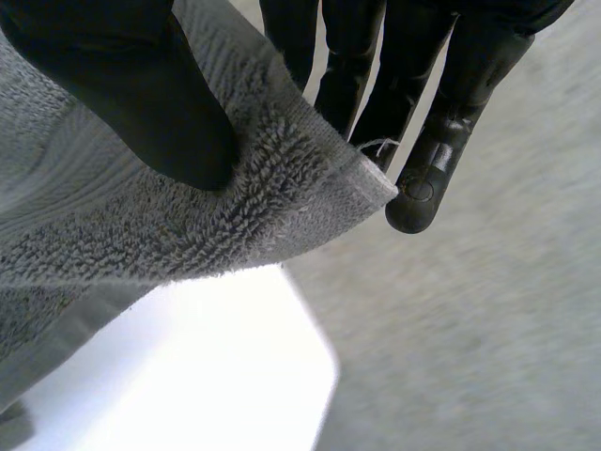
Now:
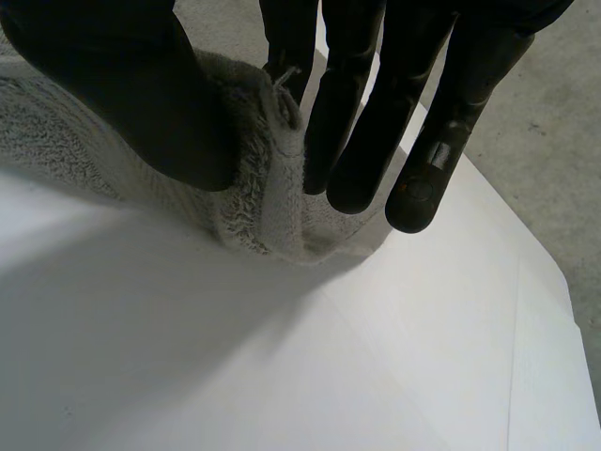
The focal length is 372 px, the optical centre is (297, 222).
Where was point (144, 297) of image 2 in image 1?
out of view
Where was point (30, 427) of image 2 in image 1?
out of view
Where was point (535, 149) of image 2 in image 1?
[327, 266]
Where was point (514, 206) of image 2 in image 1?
[309, 306]
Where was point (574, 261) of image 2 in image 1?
[347, 357]
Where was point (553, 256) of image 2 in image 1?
[333, 351]
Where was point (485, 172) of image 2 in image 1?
[291, 275]
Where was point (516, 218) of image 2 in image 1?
[309, 317]
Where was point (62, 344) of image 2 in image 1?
out of view
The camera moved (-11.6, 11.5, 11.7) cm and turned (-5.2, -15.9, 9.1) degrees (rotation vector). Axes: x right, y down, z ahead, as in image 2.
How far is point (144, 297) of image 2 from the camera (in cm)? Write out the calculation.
Match in image 1: out of view, so can't triangulate
Depth by eye: about 15.3 cm
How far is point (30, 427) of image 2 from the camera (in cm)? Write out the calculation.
Match in image 1: out of view, so can't triangulate
Depth by eye: about 11.1 cm
